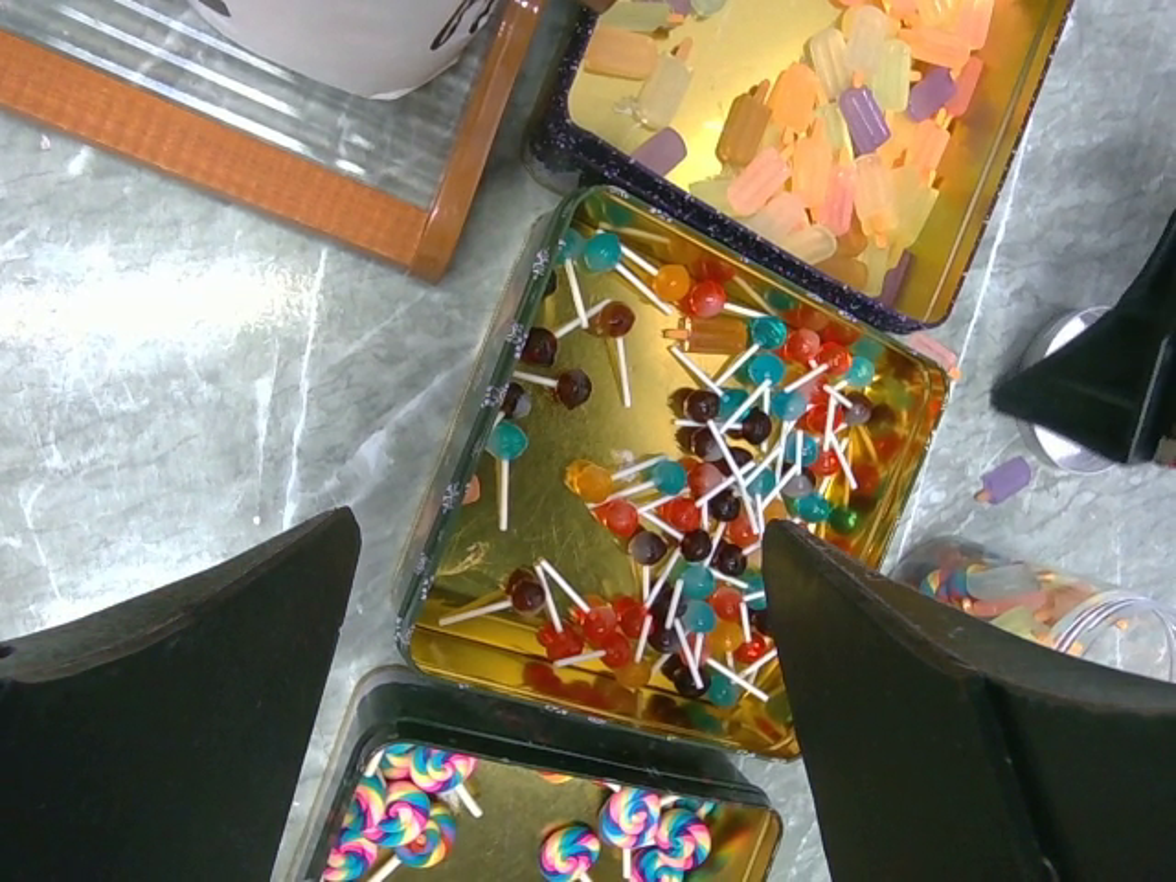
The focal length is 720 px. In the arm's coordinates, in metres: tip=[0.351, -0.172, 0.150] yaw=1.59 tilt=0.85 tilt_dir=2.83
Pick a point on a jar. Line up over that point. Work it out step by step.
Jar: pixel (1108, 625)
Spot straight below the gripper: (476, 477)
Offset right in the image ≈ 0.252 m
Offset up in the image ≈ -0.067 m
Image right, in the arm's axes = (cos(yaw), sin(yaw)) = (cos(1.59), sin(1.59)) = (-0.019, 1.000)
Image up, in the arm's axes = (-sin(yaw), cos(yaw)) = (-1.000, -0.019)
Move = offset right × image right + offset up × image up = 0.252 × (-0.019, 1.000) + (-0.067) × (-1.000, -0.019) = (0.062, 0.253) m
New position = tip + move = (0.351, -0.172) + (0.062, 0.253) = (0.413, 0.081) m
Length of the move = √(0.062² + 0.253²) = 0.260 m
Already lined up (within 0.02 m)? 0.260 ≥ 0.02, so no
